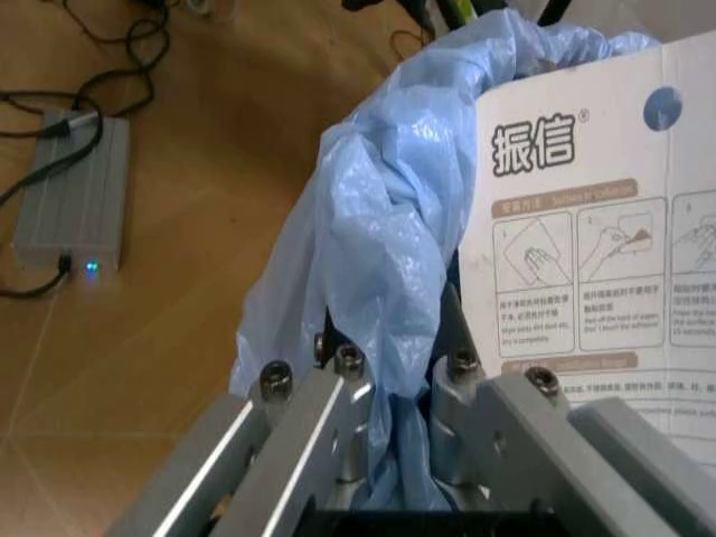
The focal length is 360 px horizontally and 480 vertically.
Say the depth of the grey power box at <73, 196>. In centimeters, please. About 61.8cm.
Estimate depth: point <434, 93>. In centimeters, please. About 10.3cm.
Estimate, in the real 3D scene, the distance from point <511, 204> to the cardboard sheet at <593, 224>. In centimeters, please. About 2.2cm.
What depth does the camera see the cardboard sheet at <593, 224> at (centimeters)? About 10.0cm.
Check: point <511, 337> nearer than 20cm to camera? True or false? True.
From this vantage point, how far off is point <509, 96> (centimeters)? About 10.4cm.
